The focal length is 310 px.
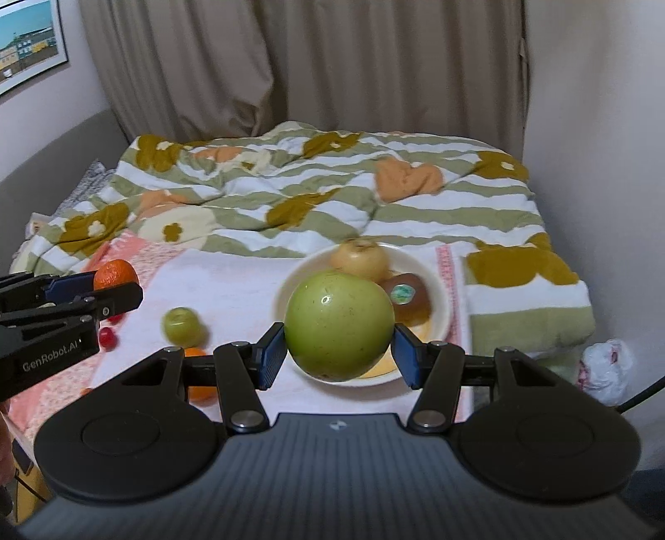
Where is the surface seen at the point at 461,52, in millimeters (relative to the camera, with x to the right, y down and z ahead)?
(525, -853, 1021)

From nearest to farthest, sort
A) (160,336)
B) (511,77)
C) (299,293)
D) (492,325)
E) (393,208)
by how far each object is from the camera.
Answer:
(299,293) < (160,336) < (492,325) < (393,208) < (511,77)

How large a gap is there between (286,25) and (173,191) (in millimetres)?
827

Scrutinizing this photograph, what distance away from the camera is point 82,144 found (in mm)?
1131

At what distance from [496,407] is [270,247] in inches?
26.57

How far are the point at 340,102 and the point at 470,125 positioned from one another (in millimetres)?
615

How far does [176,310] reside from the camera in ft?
1.094

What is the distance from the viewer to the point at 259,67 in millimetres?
1115

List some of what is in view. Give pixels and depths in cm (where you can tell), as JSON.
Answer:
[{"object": "plate", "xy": [441, 291], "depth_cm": 32.9}, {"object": "small green apple", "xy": [181, 326], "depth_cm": 32.0}, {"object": "white plastic bag", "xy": [607, 370]}, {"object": "brown kiwi", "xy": [410, 297], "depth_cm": 31.4}, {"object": "yellow pear-like fruit", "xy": [360, 260], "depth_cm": 34.1}, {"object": "striped flowered quilt", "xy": [324, 195]}]

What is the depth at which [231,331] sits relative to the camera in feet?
1.176

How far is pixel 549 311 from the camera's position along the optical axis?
1.373 feet

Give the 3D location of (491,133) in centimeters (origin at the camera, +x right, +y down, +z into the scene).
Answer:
(72.3, -56.4, 123.2)

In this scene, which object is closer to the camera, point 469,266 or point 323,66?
point 469,266

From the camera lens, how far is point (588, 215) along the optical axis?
645 mm

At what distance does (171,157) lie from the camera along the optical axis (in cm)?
105.2

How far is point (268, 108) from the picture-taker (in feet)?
4.213

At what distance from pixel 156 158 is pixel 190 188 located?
0.260m

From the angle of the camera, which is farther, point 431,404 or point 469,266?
point 469,266
